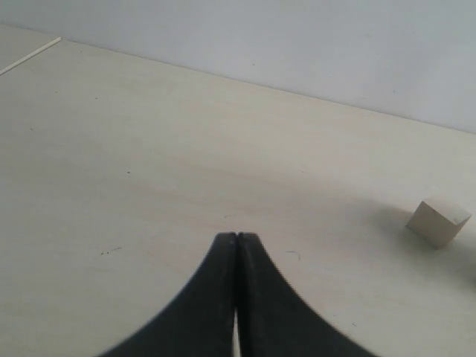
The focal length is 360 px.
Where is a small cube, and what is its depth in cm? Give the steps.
Pixel: (439, 219)
Endpoints: (424, 238), (450, 202)
Size in pixels = sqrt((450 - 424)^2 + (238 - 202)^2) = 44 px
True size ≈ 4.8 cm
Depth = focal length * true size / size in pixels = 360 * 4.8 / 44 = 39.3 cm
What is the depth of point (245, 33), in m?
0.624
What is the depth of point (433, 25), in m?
0.569
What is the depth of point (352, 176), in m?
0.486
